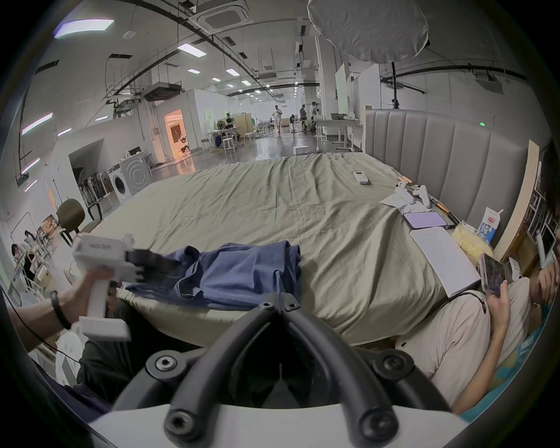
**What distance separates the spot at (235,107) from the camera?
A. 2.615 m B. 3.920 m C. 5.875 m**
C

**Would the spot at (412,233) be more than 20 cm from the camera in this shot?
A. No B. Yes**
B

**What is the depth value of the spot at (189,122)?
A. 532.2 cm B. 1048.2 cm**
A

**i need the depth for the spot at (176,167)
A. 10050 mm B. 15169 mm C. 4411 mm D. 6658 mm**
C

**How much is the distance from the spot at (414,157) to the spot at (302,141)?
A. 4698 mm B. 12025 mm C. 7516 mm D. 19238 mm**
A

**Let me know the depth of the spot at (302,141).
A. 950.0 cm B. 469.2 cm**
B

